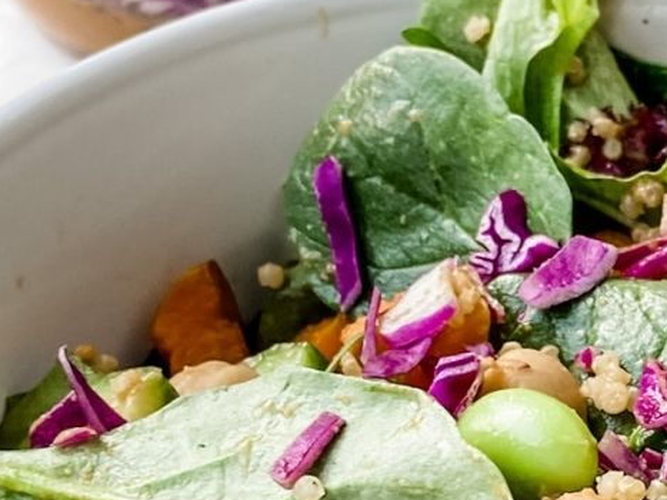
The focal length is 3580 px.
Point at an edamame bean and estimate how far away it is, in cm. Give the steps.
Position in the image: (532, 443)
Opposite edges: (467, 407), (592, 480)
Apparent span = √((592 − 467)² + (480 − 407)²) = 145 px
Physical span ≈ 1.5 cm
Depth = focal length × physical span ÷ apparent span = 3580 × 1.5 ÷ 145 = 37.0 cm
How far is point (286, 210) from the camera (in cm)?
42.0
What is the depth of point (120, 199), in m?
0.408
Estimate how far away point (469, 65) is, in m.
0.421
